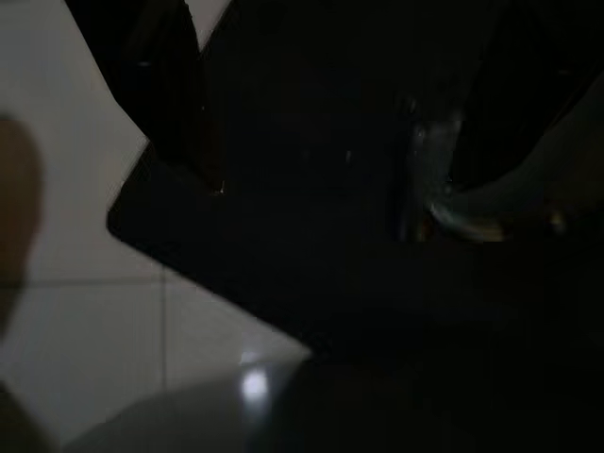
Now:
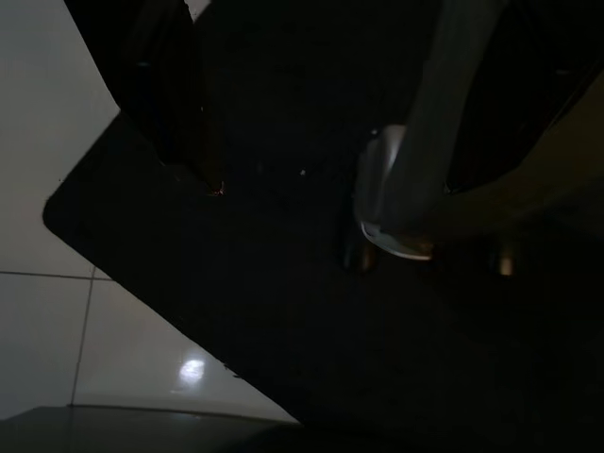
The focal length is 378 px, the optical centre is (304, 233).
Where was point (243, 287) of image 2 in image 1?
[306, 269]
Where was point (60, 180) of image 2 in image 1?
[116, 188]
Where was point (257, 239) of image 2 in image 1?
[314, 223]
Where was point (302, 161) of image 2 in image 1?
[348, 143]
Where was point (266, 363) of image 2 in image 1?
[337, 336]
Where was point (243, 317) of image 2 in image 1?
[310, 297]
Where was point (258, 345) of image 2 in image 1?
[327, 321]
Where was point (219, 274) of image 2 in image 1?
[282, 259]
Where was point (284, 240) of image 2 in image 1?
[340, 221]
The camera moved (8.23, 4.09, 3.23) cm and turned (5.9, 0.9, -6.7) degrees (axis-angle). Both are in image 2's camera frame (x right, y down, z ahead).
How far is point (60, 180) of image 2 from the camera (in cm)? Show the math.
Match in image 1: (116, 188)
Lens distortion: small
Corrected for the turn = (116, 188) rotated by (-5.9, -0.9, 6.7) degrees = (115, 205)
Parallax in x = 115 - 60 = 55 px
Pixels from centre = 115 - 304 = -189 px
Depth = (focal length · move right - pixels from centre · move ahead) / parallax = (378 · 8.23 - (-189) · 3.23) / 55 = (3110.94 - (-610.47)) / 55 = 3721.41 / 55 = 67.7 cm
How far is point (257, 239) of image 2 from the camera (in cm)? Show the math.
Match in image 1: (314, 223)
Lens distortion: small
Corrected for the turn = (314, 223) rotated by (-5.9, -0.9, 6.7) degrees = (307, 263)
Parallax in x = 307 - 257 = 50 px
Pixels from centre = 307 - 304 = 3 px
Depth = (focal length · move right - pixels from centre · move ahead) / parallax = (378 · 8.23 - 3 · 3.23) / 50 = (3110.94 - 9.69) / 50 = 3101.25 / 50 = 62.0 cm
